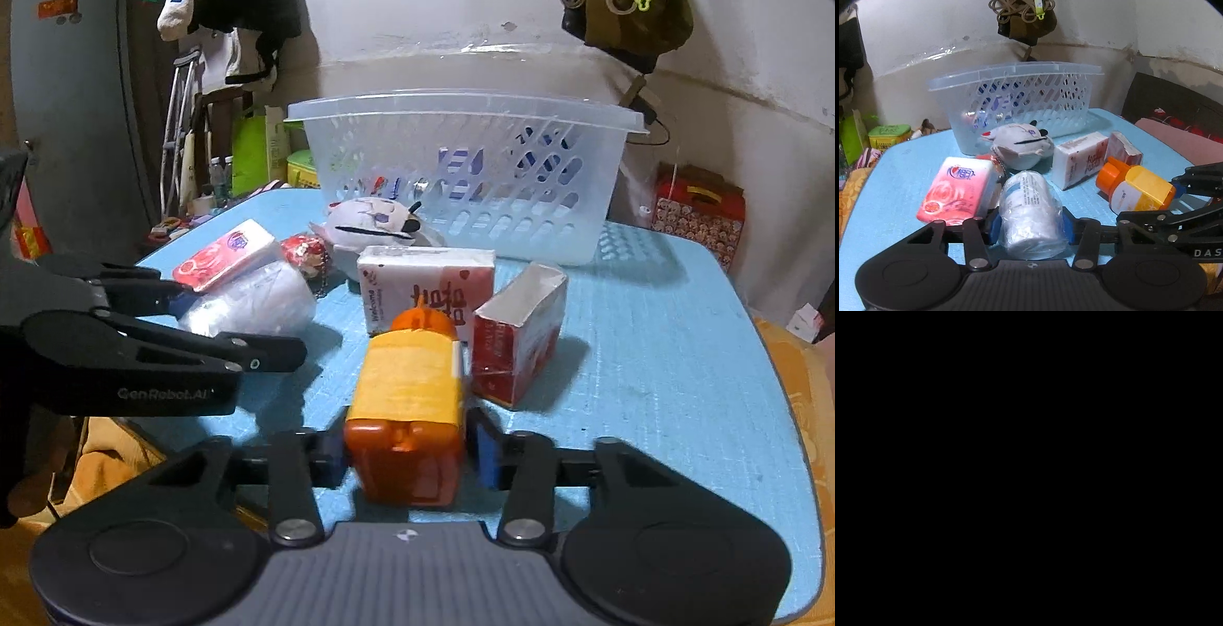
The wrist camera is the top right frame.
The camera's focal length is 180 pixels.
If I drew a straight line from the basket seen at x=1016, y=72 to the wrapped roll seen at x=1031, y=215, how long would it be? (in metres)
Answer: 0.179m
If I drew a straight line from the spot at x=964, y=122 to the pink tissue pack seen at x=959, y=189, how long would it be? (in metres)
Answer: 0.123m
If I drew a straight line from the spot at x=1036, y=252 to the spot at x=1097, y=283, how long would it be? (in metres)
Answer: 0.071m
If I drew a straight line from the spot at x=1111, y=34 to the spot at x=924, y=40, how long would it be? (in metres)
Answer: 1.178m
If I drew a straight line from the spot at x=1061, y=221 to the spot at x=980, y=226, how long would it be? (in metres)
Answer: 0.059m
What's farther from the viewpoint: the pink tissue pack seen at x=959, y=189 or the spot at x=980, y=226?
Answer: the pink tissue pack seen at x=959, y=189
